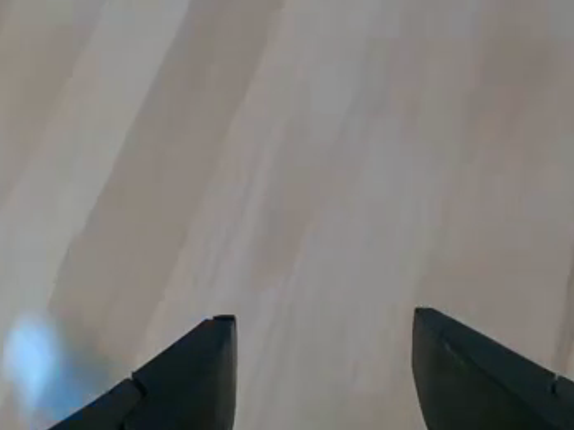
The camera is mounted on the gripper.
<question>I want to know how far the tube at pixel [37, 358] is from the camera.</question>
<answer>The range from the camera to the tube at pixel [37, 358] is 18.6 cm.</answer>
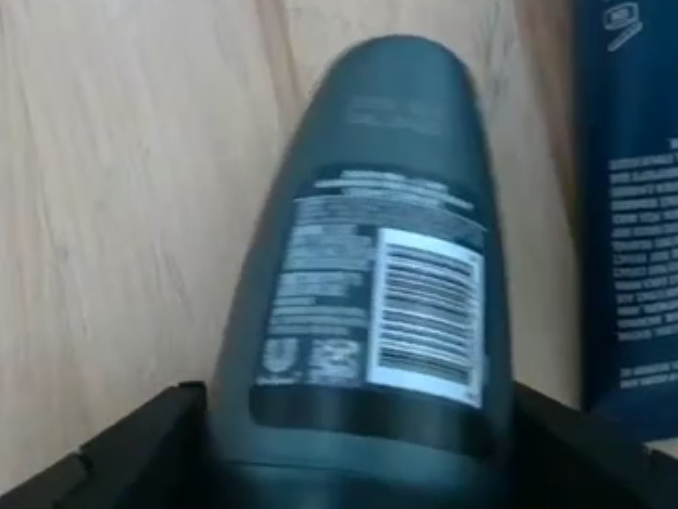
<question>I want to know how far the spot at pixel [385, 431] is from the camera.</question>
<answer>The range from the camera to the spot at pixel [385, 431] is 7.3 cm.</answer>
